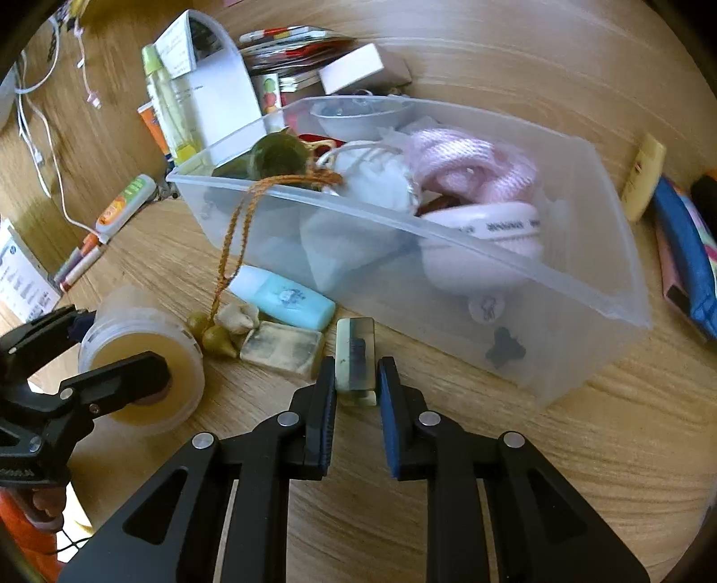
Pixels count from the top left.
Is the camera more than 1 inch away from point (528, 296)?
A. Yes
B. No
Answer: A. Yes
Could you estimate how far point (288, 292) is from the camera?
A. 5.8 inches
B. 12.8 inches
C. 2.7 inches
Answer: A. 5.8 inches
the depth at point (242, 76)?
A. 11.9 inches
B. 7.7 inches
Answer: B. 7.7 inches
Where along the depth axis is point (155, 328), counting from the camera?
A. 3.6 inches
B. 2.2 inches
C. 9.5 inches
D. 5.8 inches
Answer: A. 3.6 inches
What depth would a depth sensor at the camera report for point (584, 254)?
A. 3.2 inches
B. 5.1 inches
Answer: B. 5.1 inches
